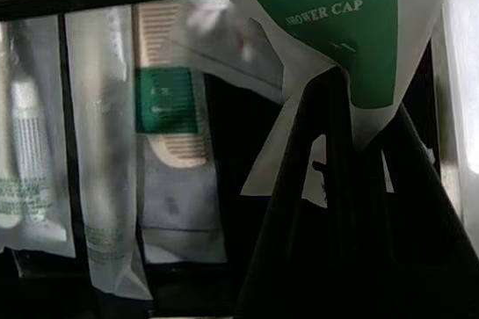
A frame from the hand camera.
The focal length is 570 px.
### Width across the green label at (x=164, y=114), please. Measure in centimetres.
About 2.4 cm across.

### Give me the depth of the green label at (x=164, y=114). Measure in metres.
0.233 m.

